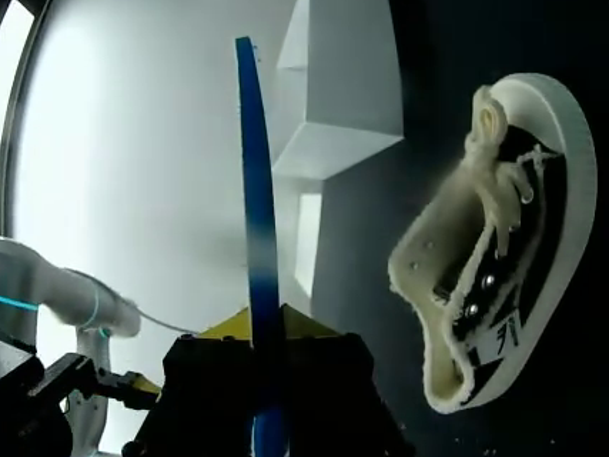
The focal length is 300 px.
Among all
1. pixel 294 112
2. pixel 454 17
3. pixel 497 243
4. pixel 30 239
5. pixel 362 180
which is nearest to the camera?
pixel 497 243

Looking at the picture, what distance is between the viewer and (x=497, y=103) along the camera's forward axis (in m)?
0.141

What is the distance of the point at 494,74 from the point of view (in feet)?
0.698

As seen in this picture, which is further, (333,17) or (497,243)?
(333,17)

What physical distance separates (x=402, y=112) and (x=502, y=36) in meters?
0.200

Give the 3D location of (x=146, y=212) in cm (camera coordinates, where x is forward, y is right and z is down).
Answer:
(133.8, -77.6, -7.0)

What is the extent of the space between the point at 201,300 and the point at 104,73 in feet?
4.423

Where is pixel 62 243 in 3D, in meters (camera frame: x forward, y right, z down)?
(1.219, -1.271, 0.113)

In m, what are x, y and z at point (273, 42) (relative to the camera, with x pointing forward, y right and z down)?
(1.460, -0.156, -1.045)

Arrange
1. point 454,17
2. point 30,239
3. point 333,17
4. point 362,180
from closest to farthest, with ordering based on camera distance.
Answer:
point 454,17 < point 333,17 < point 362,180 < point 30,239

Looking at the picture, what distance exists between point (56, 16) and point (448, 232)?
2.309 meters

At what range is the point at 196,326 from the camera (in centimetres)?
144.5

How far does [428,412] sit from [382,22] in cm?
53.4

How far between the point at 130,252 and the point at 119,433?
1307 millimetres

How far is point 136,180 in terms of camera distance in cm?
131.2

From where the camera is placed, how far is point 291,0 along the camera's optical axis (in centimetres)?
147.7

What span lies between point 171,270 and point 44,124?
1.114 meters

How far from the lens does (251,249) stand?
3.68 inches

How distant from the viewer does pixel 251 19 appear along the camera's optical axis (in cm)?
141.7

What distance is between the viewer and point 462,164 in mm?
173

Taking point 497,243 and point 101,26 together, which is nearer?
point 497,243

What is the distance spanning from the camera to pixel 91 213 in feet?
4.131

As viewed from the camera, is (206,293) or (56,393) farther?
(206,293)
